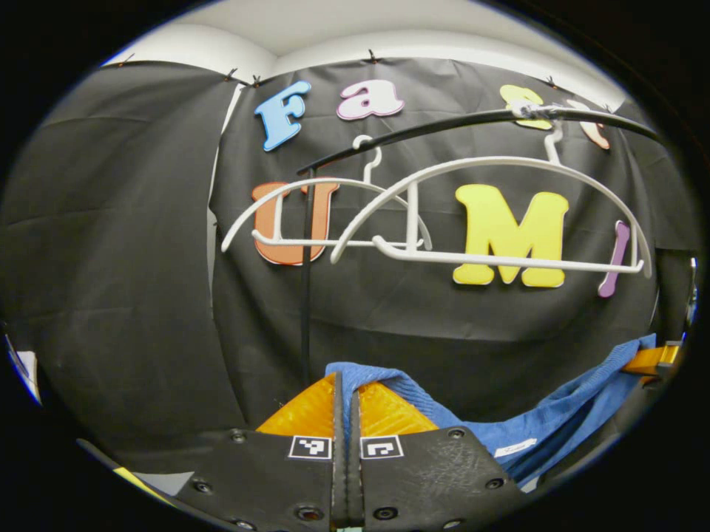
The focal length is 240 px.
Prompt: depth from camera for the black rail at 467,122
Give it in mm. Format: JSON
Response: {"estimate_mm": 178}

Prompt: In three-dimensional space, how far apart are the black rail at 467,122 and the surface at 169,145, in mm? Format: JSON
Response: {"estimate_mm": 844}

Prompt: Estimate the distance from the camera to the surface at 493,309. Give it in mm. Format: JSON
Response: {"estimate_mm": 529}

